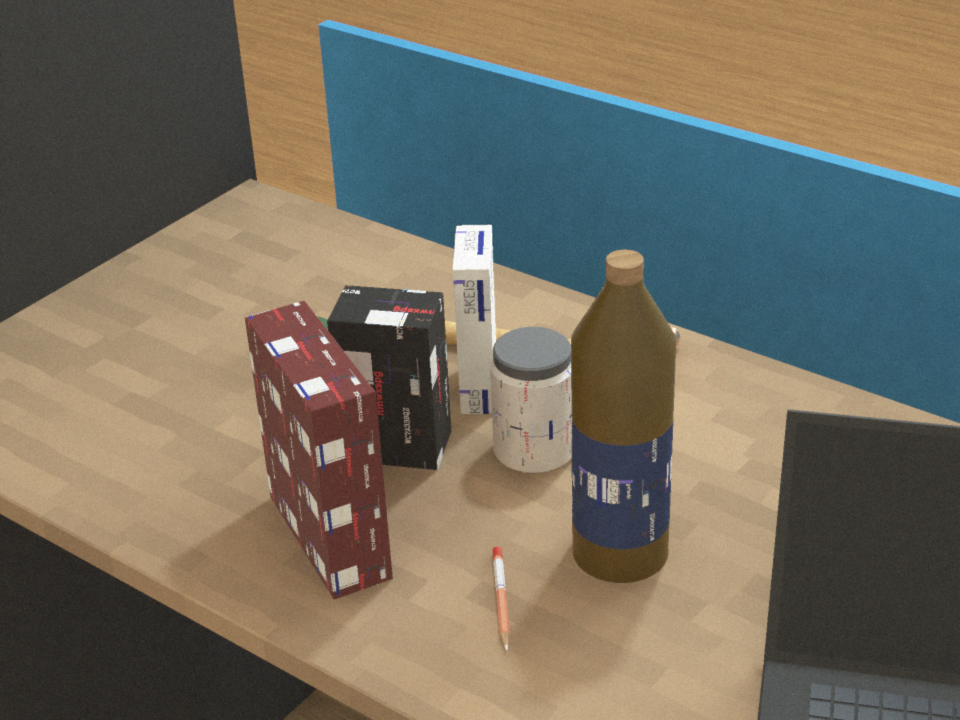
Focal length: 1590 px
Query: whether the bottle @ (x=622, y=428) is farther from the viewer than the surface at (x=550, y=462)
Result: no
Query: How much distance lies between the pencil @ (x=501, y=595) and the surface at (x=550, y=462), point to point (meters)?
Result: roughly 0.19 meters
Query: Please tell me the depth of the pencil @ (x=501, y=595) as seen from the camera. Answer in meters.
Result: roughly 1.40 meters
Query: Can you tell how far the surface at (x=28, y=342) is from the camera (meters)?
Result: roughly 1.79 meters
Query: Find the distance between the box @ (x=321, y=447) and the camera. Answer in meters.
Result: roughly 1.32 meters
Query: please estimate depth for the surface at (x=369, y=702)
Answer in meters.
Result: roughly 1.32 meters
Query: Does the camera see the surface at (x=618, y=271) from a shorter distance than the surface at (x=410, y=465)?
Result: yes
